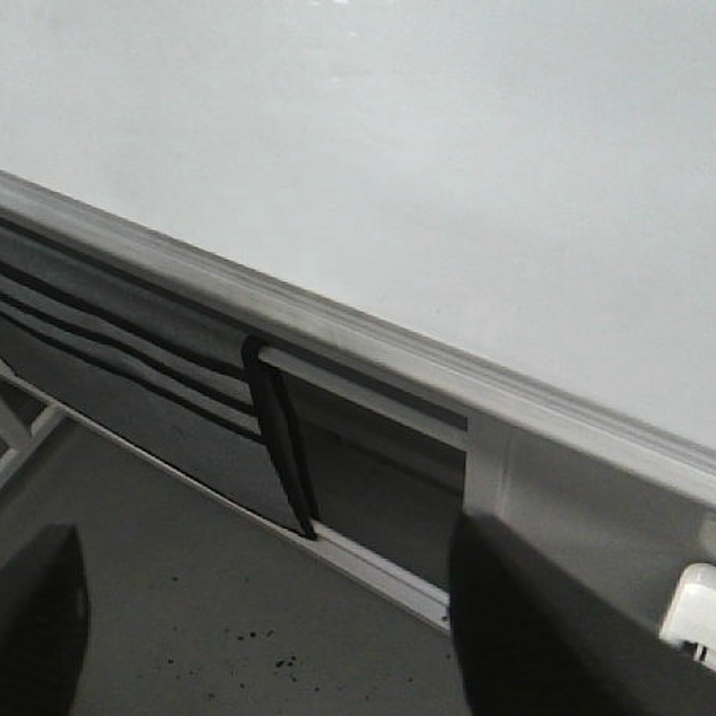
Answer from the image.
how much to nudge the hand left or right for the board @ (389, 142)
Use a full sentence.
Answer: Centering the tool tip on the board @ (389, 142) calls for a sideways translation of 4.6 cm right.
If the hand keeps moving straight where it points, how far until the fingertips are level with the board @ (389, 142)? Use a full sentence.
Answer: Counting only the direction the gripper points, the board @ (389, 142) is ahead of the jaw tips by 19.3 cm.
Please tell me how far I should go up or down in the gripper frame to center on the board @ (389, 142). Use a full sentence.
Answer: Relative to where the jaws point in the wrist view, the board @ (389, 142) is 4.7 cm up.
